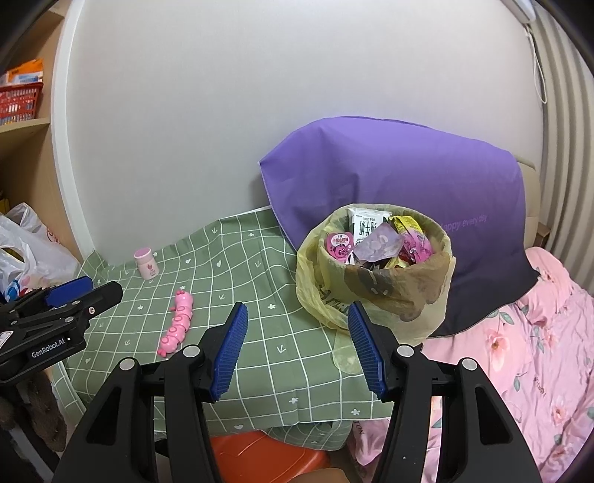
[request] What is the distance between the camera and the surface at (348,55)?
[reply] 420 mm
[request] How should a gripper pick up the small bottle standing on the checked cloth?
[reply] Grip it gently around the middle of its body and keep it upright while lifting.
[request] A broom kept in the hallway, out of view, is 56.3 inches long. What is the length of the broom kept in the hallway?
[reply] 56.3 inches
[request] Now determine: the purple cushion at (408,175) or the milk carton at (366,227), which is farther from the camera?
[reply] the purple cushion
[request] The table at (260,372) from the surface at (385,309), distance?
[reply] 195 mm
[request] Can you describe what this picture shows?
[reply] A robot's black and blue grippers face a cloth-covered table holding a bottle, a pink segmented object and a bag-lined bin of wrappers, with floral bedding to the right.
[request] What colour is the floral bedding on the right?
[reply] The floral bedding is pink.
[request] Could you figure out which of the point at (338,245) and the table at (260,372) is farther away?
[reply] the point at (338,245)
